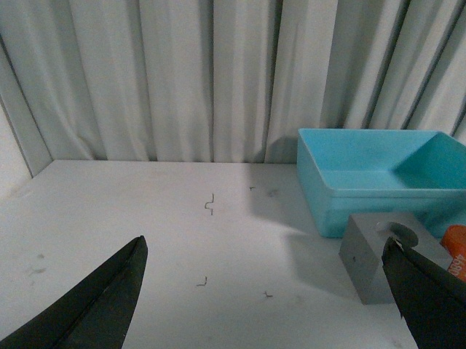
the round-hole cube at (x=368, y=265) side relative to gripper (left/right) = right
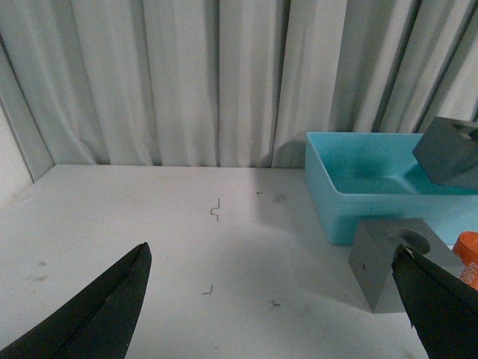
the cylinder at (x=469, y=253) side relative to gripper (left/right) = right
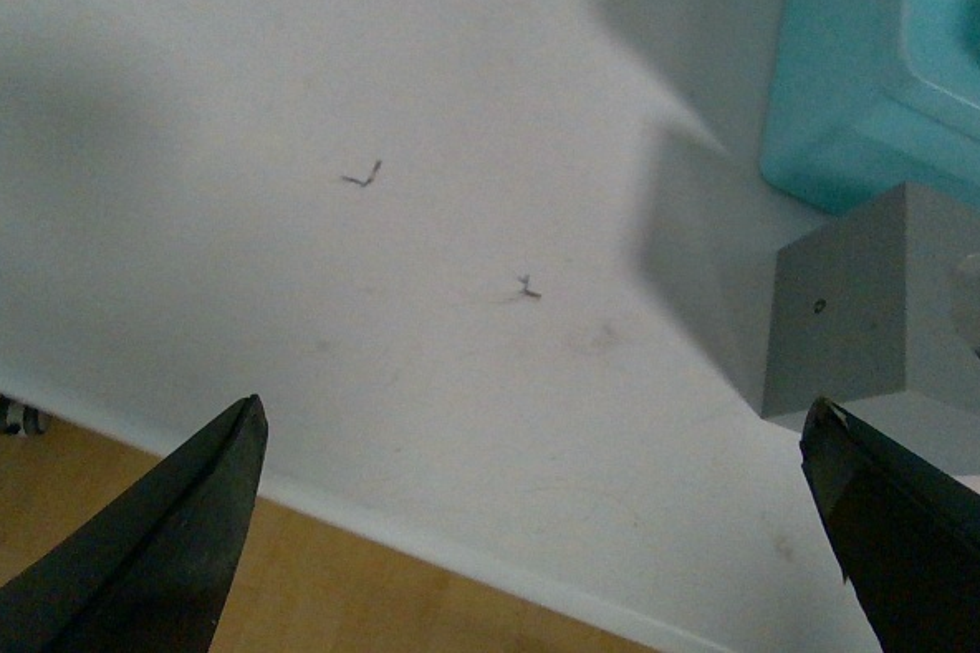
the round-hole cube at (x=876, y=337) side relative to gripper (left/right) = right
